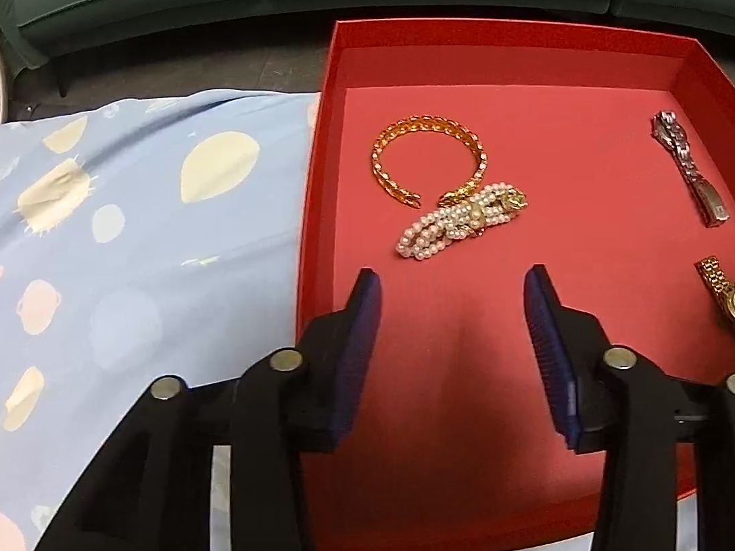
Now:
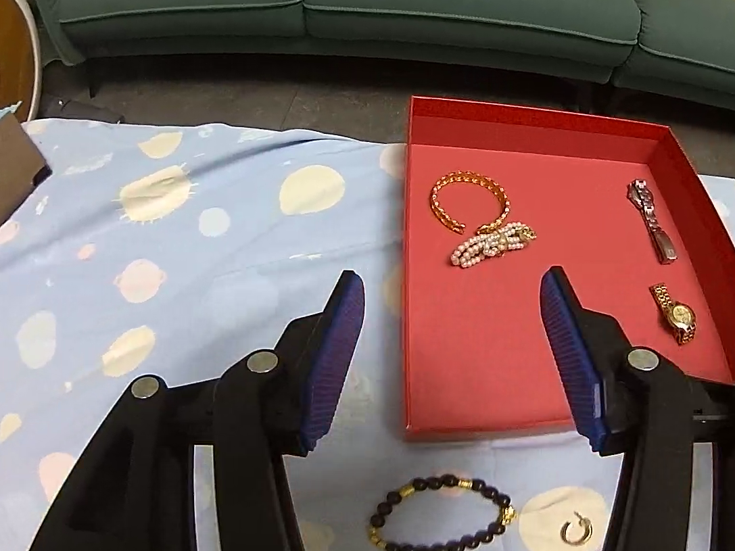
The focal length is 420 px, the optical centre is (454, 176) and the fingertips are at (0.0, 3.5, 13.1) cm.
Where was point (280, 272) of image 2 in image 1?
[167, 287]
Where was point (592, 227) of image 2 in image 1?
[608, 181]
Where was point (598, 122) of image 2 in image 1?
[603, 36]
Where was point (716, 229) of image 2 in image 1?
out of view
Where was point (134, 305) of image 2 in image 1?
[33, 338]
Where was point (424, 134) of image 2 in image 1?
[360, 72]
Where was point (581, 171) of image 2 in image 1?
[585, 104]
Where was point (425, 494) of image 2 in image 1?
out of view
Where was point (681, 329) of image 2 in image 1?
out of view
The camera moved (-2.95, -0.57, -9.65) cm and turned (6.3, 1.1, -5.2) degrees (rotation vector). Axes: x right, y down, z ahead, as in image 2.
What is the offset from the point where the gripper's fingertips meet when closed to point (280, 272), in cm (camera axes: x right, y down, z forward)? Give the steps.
Match in image 1: (167, 287)
Lens distortion: too large to triangulate
Depth ≈ 24.8 cm
Right of the camera ≈ -11.1 cm
Down from the camera ≈ 6.2 cm
From the fingertips = (right, down, depth) - fingertips = (-11.1, 6.2, 24.8) - (0.0, 3.5, 13.1) = (-11.1, 2.7, 11.7) cm
If I closed now, would that point be between the fingertips? no
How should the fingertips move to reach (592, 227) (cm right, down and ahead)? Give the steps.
Match in image 1: (608, 181)
Lens distortion: too large to triangulate
Depth ≈ 31.9 cm
Right of the camera ≈ 11.0 cm
Down from the camera ≈ 4.0 cm
From the fingertips = (right, down, depth) - fingertips = (11.0, 4.0, 31.9) - (0.0, 3.5, 13.1) = (11.0, 0.5, 18.8) cm
If I closed now, would that point be between the fingertips? no
